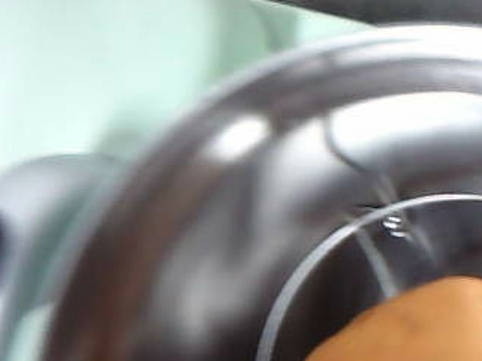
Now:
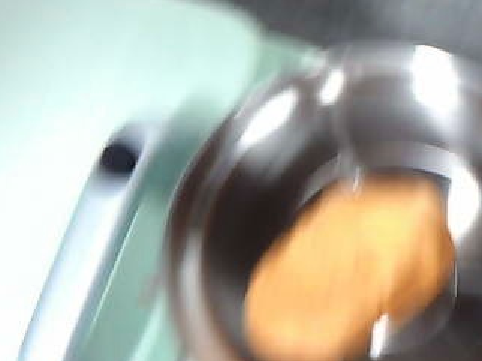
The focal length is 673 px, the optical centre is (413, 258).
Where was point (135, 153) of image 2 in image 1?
[7, 236]
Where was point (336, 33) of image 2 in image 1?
out of view
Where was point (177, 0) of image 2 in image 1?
out of view
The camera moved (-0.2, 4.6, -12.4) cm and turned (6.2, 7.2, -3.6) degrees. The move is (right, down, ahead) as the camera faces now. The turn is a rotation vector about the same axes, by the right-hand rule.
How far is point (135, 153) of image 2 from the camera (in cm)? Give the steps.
Match in image 1: (7, 236)
Lens distortion: small
With the camera's turn undone = (7, 236) rotated by (-6.2, -7.2, 3.6) degrees = (-119, 280)
Disparity in x = -119 − 135 = -254 px
Pixels from centre = -119 − 413 = -532 px
Depth = (focal length × move right − pixels from centre × move ahead) / disparity = (673 × (-0.2) − (-532) × (-12.4)) / (-254) = (-134.6 − 6596.8) / (-254) = -6731.4 / (-254) = 26.5 cm
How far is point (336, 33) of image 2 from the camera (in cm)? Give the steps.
Match in image 1: out of view, so can't triangulate
Depth ≈ 39.7 cm
